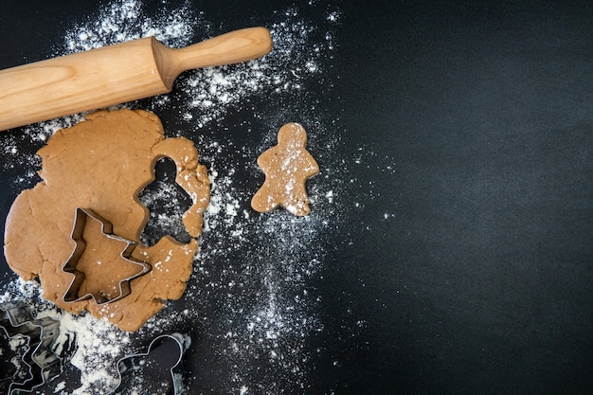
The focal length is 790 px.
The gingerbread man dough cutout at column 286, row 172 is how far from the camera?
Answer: I'd say 71.2cm.
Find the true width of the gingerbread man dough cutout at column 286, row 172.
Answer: Close to 5.3cm.
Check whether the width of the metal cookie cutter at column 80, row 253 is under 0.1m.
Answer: yes
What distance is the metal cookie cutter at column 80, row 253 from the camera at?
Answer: It's 71.7cm away.
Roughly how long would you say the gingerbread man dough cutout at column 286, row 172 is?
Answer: It's 7.7cm long.
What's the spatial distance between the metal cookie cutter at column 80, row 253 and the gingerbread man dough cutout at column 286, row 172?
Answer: Roughly 20.1cm in a straight line.
